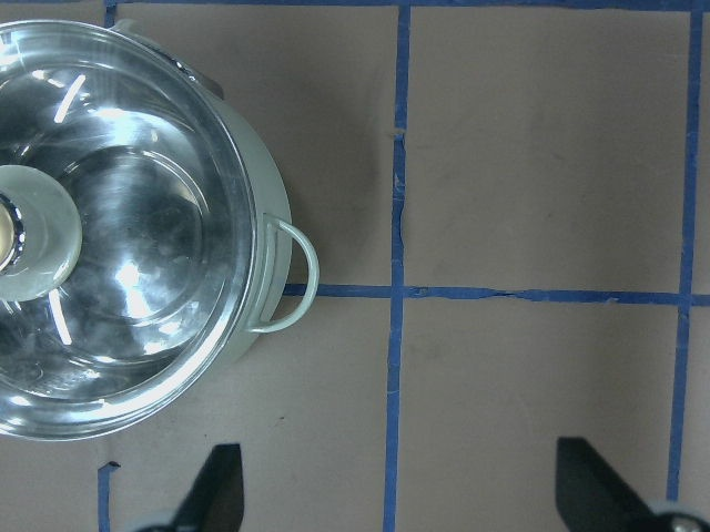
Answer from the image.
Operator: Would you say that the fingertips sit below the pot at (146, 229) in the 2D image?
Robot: Yes.
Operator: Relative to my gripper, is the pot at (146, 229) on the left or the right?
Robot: Easy: left.
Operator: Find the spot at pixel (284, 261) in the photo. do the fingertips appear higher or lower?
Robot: In the photo, the fingertips appear lower than the spot at pixel (284, 261).
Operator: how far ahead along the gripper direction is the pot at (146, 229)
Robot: The pot at (146, 229): 21.7 centimetres.
